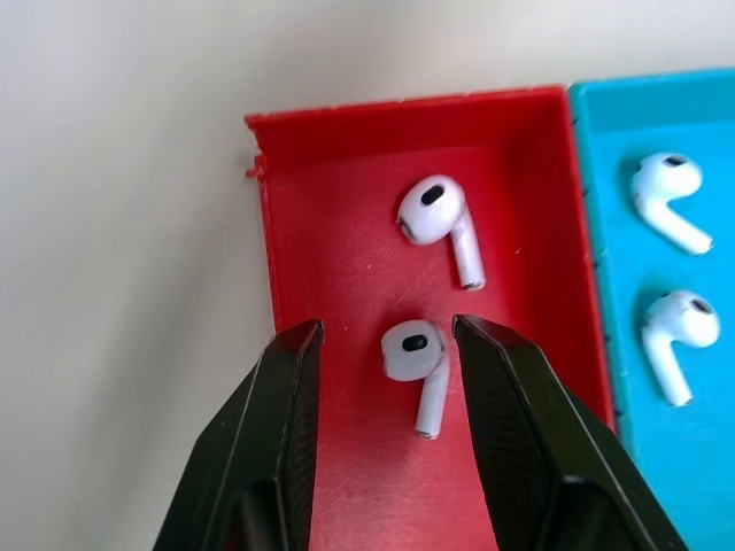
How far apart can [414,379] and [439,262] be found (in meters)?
0.040

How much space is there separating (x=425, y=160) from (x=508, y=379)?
0.309 ft

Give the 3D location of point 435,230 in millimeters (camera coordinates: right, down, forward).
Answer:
(22, -14, 135)

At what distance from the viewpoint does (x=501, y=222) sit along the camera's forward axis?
150mm

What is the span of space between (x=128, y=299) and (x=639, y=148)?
17.8cm

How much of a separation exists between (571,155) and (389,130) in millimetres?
49

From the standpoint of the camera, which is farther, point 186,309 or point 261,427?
point 186,309

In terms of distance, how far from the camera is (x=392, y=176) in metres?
0.147

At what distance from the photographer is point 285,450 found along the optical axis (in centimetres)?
6.1

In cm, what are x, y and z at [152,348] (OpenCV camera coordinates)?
(-6.6, 2.2, 14.1)

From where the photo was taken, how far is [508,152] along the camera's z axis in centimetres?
14.9

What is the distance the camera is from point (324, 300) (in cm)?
14.3

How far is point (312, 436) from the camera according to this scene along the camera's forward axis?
0.269 feet

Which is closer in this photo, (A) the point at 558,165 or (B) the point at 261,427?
(B) the point at 261,427

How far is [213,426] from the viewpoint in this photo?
0.066 m

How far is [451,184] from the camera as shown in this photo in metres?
0.135

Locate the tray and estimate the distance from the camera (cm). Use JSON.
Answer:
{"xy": [332, 230], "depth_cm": 14.4}
